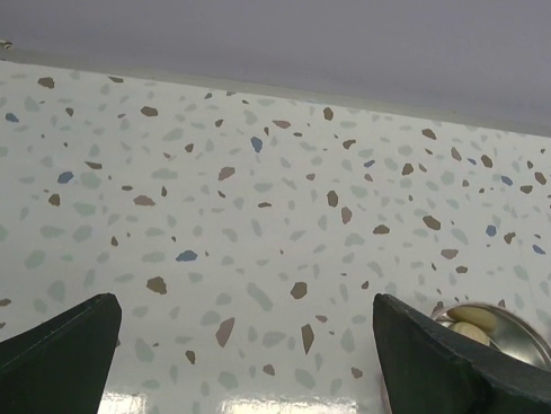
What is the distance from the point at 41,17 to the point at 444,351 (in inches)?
21.49

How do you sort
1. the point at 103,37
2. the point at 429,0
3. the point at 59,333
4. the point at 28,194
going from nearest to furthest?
the point at 59,333, the point at 28,194, the point at 429,0, the point at 103,37

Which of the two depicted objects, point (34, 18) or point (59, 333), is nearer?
point (59, 333)

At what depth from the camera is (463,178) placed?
520mm

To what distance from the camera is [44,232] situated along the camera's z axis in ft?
1.299

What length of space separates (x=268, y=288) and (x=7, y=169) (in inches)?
10.95

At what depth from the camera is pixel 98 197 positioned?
1.390 ft

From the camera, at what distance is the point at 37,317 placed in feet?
1.174

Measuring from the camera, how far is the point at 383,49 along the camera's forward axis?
0.511 meters

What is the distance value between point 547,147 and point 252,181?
0.395m

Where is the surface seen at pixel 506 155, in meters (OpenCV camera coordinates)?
(0.288, -0.064, 0.553)

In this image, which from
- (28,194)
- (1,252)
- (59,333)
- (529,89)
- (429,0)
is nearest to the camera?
(59,333)

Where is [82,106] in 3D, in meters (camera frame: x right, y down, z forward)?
(-0.208, -0.108, 0.476)

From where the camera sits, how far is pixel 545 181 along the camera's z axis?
54.3 centimetres

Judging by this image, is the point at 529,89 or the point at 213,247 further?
the point at 529,89

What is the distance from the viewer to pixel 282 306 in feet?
1.317

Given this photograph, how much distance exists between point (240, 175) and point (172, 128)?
0.304ft

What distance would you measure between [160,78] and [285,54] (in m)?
0.148

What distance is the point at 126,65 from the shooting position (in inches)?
20.34

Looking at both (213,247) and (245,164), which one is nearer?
(213,247)

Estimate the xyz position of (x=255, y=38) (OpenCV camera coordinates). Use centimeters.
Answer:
(-2.3, -18.8, 50.3)

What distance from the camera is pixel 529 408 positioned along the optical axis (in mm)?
61

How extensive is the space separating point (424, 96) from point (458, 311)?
290 millimetres
